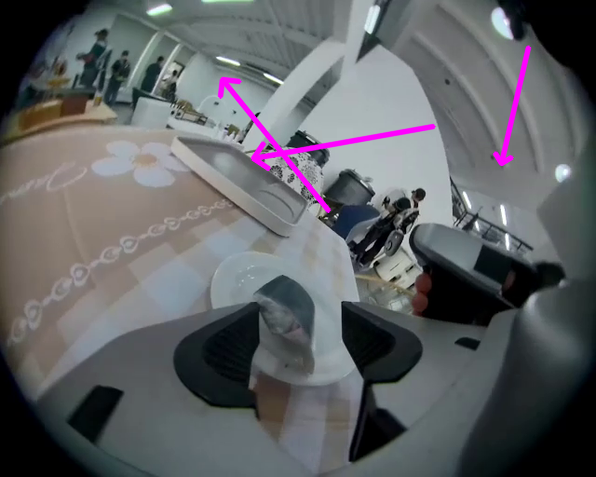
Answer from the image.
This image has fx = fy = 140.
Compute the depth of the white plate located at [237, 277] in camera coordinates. 0.12 m
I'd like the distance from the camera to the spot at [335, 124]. 1.95 m
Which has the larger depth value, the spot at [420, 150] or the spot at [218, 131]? the spot at [420, 150]
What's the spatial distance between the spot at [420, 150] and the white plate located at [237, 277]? 3.28 m
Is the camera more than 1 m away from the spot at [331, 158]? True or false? true
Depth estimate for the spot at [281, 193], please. 0.35 m
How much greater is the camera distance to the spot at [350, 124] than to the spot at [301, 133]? 0.38 m
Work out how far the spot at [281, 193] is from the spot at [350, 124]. 2.52 m
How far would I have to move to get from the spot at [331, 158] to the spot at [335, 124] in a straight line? 0.60 m
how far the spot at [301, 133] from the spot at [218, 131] 0.99 m
